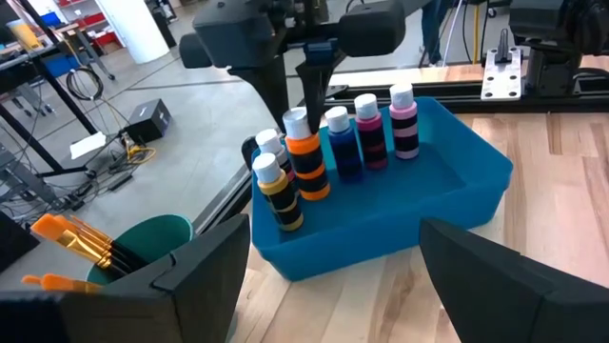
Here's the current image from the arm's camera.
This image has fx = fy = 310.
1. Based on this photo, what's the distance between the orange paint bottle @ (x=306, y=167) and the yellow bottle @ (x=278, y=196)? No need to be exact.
5 cm
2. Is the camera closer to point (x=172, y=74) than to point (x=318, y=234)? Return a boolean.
False
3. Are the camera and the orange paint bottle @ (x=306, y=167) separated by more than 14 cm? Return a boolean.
True
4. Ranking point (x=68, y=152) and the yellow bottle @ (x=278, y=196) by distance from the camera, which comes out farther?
Point (x=68, y=152)
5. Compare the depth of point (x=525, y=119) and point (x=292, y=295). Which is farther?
Point (x=525, y=119)
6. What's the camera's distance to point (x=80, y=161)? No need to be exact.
271 cm
